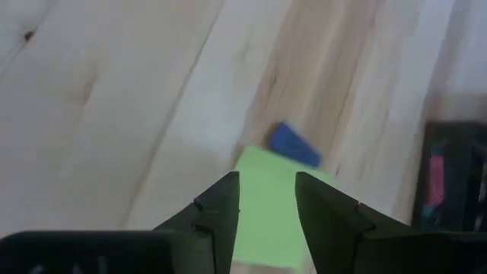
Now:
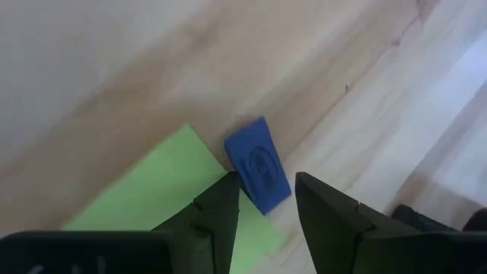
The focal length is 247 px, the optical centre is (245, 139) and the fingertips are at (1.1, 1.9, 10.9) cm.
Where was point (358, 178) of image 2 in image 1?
[384, 126]
